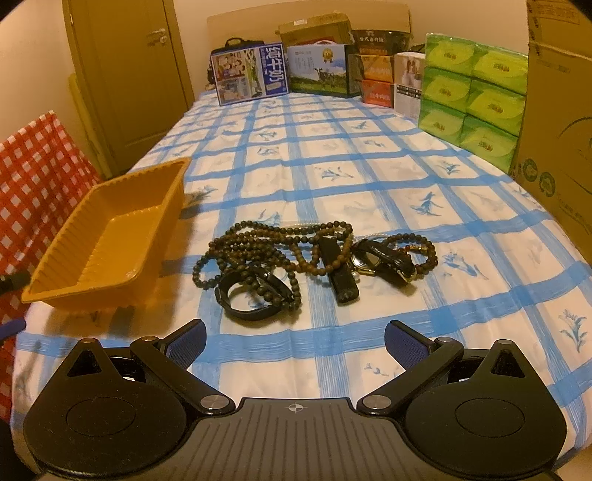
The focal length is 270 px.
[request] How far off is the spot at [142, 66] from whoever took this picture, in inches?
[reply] Its depth is about 56.8 in.
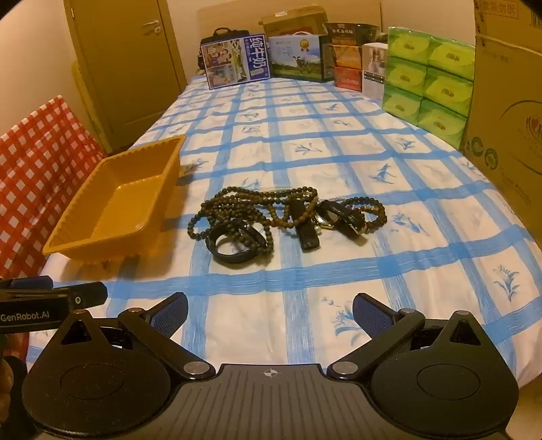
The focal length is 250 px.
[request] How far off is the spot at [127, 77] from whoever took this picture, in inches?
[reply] Its depth is about 62.9 in.
